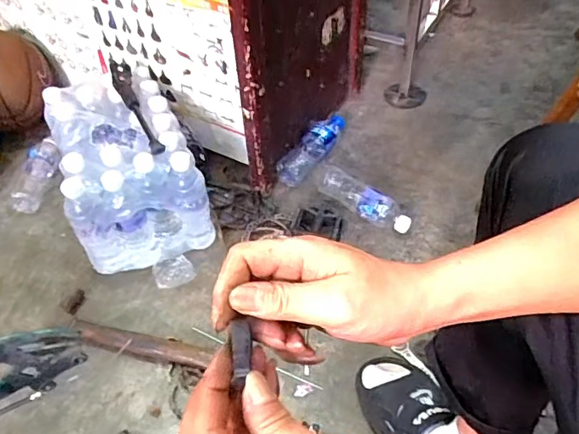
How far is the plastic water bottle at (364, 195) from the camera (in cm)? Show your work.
Edges: (320, 174), (410, 227)
Physical span ≈ 21.9 cm
Apparent span = √((410 - 320)² + (227 - 174)²) = 104 px
Focal length ≈ 500 px
Depth = focal length × physical span / apparent span = 500 × 21.9 / 104 = 105.3 cm
